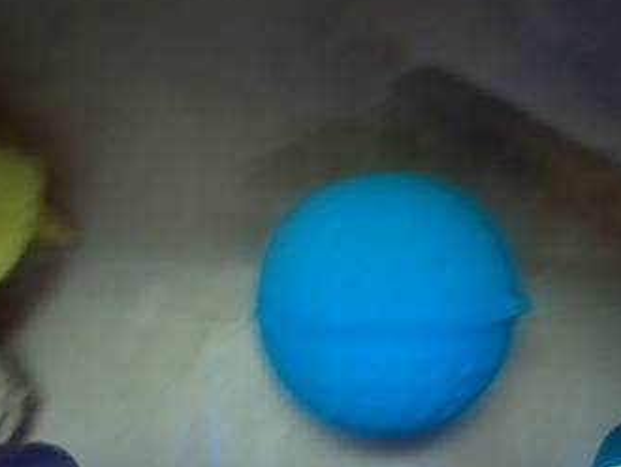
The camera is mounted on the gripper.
[request] What's the distance from my viewpoint to the surface at x=128, y=32, in metres?
[reply] 0.095 m.
[request] How far is the surface at x=264, y=10 from me, looking through this camera, in metres?
[reply] 0.087 m.
[request] what's the real distance the surface at x=159, y=347 to the surface at x=264, y=10
Give it in metres.
[reply] 0.063 m.
[request] I want to know how far the surface at x=328, y=66 is from the camera. Give it in metres.
[reply] 0.097 m.
[request] I'd like to know how much farther the surface at x=159, y=347 is than the surface at x=390, y=287 from where the camera is. Give it in metres.
[reply] 0.034 m.
